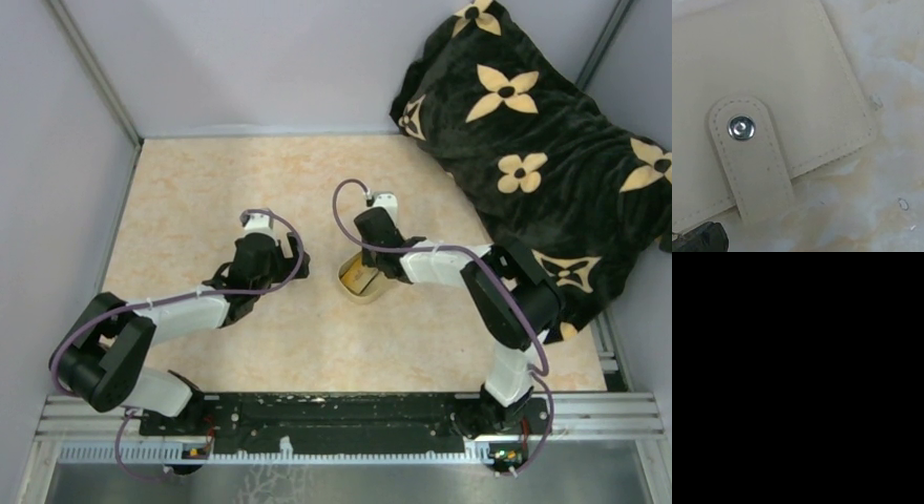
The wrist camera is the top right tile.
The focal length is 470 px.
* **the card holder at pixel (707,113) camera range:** 179 mm.
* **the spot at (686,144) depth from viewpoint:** 176 mm.
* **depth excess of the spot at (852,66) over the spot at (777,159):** 36 mm.
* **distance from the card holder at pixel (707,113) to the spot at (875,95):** 76 mm.
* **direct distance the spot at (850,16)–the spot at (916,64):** 38 mm.
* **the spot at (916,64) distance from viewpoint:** 219 mm.
